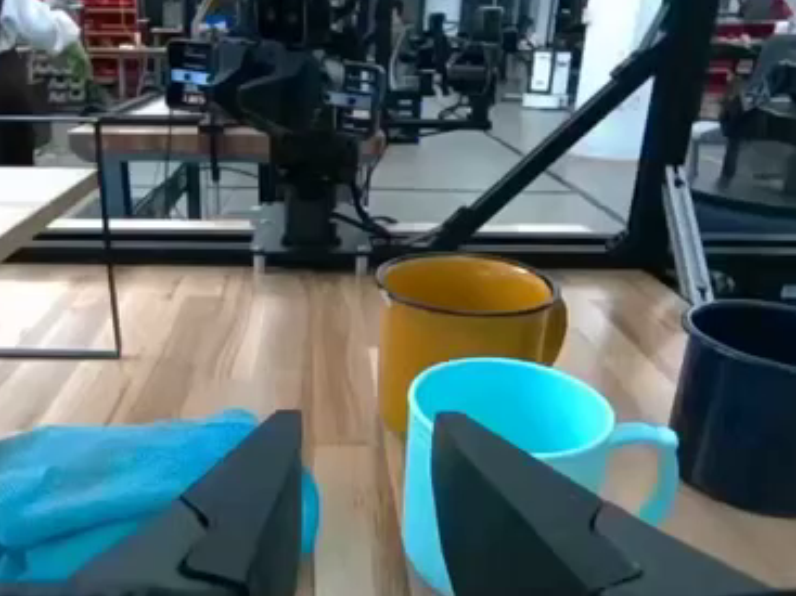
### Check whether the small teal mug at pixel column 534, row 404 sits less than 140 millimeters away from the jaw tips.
no

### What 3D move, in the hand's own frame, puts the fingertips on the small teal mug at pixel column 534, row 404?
It's 94 millimeters right, 96 millimeters down and 208 millimeters forward in the gripper's frame.

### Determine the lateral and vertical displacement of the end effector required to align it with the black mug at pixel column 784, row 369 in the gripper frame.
The alignment correction needed for the black mug at pixel column 784, row 369 in the end effector's frame is 222 millimeters right and 84 millimeters down.

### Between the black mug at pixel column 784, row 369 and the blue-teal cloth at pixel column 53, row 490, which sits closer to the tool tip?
The blue-teal cloth is closer.

